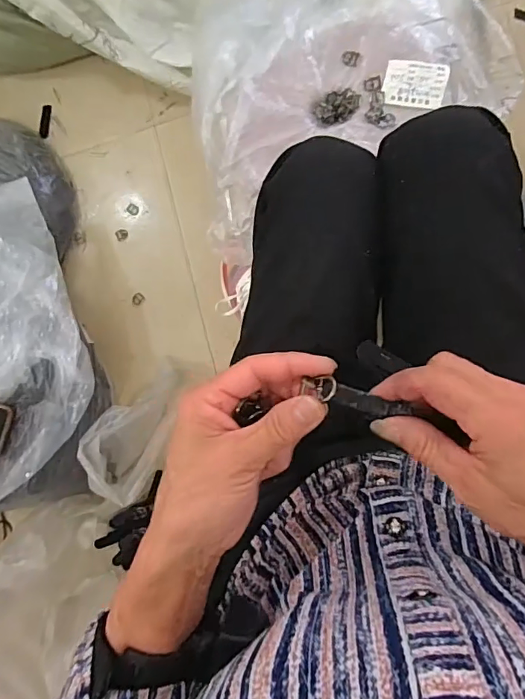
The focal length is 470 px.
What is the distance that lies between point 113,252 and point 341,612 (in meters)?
0.742

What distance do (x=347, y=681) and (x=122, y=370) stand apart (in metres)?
0.705

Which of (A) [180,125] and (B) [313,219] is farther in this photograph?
(A) [180,125]

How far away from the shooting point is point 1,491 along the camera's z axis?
0.663m

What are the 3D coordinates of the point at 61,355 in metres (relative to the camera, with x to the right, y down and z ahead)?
(-0.286, 0.007, 0.665)

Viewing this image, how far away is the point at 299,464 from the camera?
1.263 ft

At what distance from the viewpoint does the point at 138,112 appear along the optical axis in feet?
2.744

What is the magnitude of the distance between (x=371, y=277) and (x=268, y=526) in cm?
20.4

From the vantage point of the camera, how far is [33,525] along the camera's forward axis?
2.416 feet

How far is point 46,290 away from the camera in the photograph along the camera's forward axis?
0.680m

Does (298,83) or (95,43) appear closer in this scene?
(298,83)

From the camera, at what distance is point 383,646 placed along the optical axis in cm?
20.2

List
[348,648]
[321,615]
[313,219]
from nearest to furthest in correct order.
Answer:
[348,648]
[321,615]
[313,219]

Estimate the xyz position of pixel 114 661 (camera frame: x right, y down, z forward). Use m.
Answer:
(-0.079, 0.165, 0.257)

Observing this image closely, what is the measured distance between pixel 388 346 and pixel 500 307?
0.086 m

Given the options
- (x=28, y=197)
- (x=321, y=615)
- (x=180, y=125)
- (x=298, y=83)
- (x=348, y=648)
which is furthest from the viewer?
(x=180, y=125)

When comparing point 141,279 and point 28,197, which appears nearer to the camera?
point 28,197

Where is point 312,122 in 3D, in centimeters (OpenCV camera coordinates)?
(6.5, -29.2, 59.0)

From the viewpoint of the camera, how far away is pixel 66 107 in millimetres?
863

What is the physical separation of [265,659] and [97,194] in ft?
2.676

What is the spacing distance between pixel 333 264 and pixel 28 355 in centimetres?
48.2

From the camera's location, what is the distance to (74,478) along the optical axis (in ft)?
2.438

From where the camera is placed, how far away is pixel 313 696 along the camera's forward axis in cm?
18.2
